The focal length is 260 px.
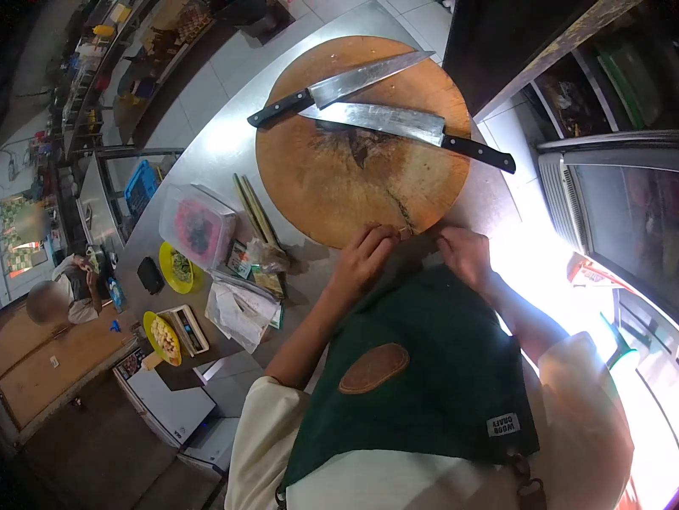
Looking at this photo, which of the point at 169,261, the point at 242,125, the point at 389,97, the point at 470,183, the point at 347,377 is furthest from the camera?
the point at 169,261

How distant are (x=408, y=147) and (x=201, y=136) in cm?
53.4

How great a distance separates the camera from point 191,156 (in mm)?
587

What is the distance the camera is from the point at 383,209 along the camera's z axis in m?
0.428

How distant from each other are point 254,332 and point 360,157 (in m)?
0.534

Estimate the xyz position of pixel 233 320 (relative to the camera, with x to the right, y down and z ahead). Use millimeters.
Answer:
(-302, 184, 681)

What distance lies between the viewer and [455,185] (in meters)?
0.382

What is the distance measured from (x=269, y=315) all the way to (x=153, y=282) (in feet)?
1.719

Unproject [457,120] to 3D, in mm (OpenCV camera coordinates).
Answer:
(189, -219, 349)

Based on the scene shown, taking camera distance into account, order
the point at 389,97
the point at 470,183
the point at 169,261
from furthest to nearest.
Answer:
the point at 169,261 → the point at 470,183 → the point at 389,97

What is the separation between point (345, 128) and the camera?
40.7 cm

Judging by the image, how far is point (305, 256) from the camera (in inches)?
23.05

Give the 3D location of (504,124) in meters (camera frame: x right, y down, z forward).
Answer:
(0.850, -0.686, 1.030)

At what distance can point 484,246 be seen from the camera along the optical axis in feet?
1.375

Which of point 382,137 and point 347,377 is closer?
point 347,377

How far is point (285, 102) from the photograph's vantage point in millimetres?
398

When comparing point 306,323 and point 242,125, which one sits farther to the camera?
point 242,125

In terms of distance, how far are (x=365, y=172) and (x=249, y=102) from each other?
0.373m

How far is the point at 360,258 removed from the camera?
37.9cm

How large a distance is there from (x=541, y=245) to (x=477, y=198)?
1.277 meters

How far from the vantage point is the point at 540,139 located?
36.98 inches

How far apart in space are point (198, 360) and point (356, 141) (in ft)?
3.596

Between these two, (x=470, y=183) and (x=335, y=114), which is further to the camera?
(x=470, y=183)
